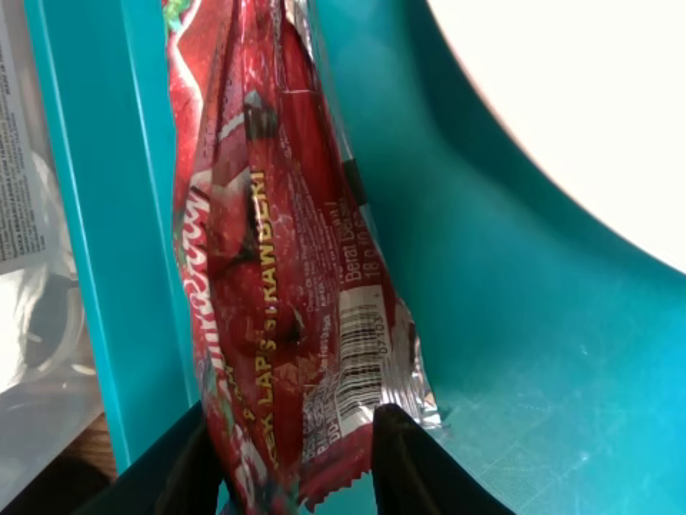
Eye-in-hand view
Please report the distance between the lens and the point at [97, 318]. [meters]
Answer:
about 0.11 meters
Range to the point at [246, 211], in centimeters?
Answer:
about 7 centimeters
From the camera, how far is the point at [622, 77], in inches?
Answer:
about 3 inches
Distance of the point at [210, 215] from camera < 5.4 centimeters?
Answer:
no
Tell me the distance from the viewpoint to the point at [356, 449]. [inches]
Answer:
about 3 inches
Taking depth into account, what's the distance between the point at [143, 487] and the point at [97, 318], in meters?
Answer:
about 0.06 meters
